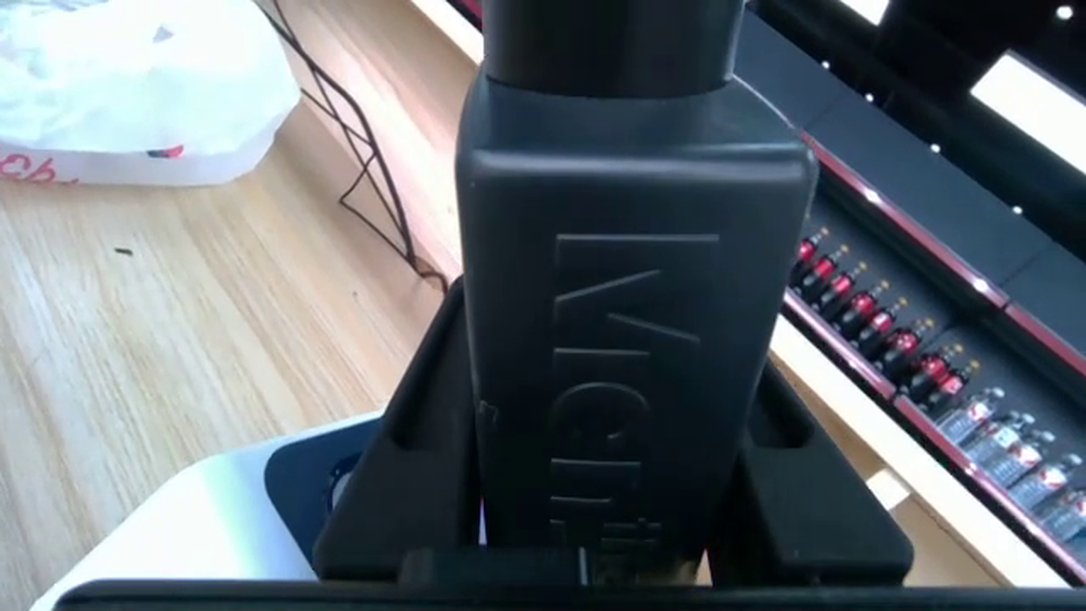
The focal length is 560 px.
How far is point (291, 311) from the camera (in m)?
0.288
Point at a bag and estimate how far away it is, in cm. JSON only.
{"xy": [148, 87], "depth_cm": 21.6}
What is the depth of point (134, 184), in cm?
26.3
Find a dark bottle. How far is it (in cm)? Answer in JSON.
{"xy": [638, 172], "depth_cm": 5.4}
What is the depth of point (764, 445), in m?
0.085
